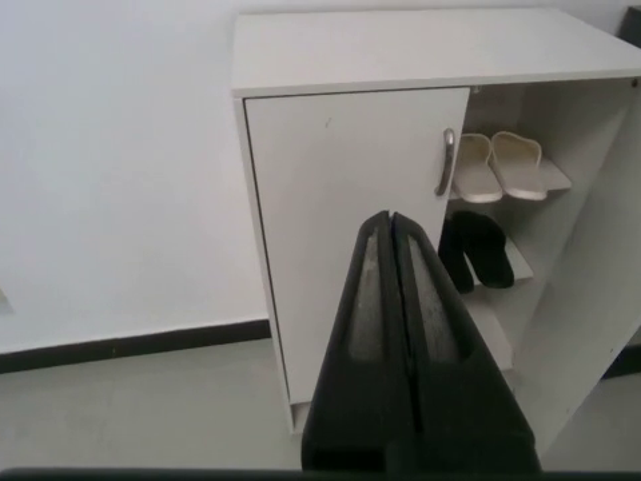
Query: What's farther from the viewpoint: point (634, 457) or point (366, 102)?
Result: Of point (634, 457) and point (366, 102), the one with the larger depth is point (634, 457).
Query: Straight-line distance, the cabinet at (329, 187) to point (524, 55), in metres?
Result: The distance from the cabinet at (329, 187) to point (524, 55) is 0.274 m.
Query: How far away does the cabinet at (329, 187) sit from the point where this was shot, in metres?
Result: The estimated depth of the cabinet at (329, 187) from the camera is 0.498 m.
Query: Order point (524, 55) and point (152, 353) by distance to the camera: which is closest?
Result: Of point (524, 55) and point (152, 353), nearest the camera position is point (524, 55).
